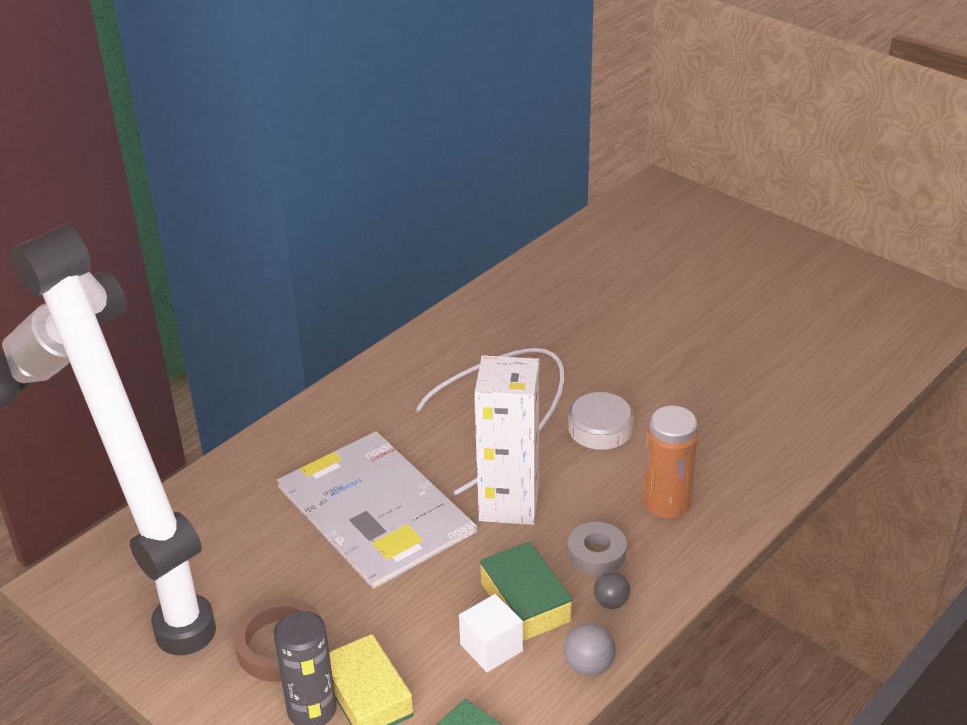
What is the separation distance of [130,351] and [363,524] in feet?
4.344

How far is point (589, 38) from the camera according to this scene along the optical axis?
2936mm

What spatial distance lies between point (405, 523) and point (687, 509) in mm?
347

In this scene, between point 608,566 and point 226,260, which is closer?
point 608,566

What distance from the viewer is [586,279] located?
6.994 ft

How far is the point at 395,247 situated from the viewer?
8.962ft

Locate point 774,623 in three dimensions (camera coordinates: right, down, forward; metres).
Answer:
(0.572, 0.514, 2.752)

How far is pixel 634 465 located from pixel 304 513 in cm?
42.6

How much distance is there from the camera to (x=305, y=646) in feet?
4.627

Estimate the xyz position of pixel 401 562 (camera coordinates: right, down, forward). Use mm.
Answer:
(-97, 238, 1663)

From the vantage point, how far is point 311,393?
1933mm

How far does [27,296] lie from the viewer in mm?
2629

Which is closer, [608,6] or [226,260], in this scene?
[226,260]

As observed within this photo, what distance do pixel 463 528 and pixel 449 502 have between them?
50 mm

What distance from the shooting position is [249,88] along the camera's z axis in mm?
2339

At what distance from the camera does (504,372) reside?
1628 millimetres

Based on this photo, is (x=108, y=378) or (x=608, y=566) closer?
(x=108, y=378)
